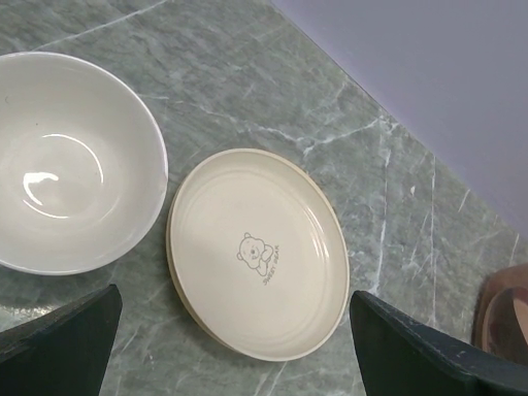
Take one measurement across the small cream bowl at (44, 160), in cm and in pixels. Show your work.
Physical size ≈ 11.5 cm
Edges: (44, 53), (44, 274)
Apparent size = 274 - 53 = 221 px
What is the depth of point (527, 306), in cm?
52.1
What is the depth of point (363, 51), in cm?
52.4
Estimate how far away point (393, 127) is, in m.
0.58
